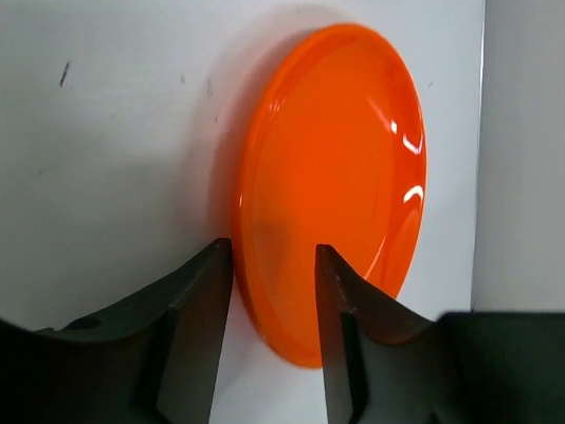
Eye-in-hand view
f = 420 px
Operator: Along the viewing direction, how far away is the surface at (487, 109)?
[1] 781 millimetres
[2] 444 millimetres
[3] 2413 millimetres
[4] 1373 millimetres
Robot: [2] 444 millimetres
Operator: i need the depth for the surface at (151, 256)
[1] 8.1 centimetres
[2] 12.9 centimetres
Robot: [2] 12.9 centimetres
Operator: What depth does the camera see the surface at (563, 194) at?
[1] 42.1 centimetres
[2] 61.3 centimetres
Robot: [1] 42.1 centimetres
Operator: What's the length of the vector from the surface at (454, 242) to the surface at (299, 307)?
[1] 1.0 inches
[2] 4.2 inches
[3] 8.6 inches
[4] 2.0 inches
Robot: [3] 8.6 inches
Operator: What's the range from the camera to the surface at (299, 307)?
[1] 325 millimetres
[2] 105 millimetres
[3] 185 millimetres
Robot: [3] 185 millimetres
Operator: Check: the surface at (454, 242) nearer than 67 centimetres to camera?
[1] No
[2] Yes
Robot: [2] Yes
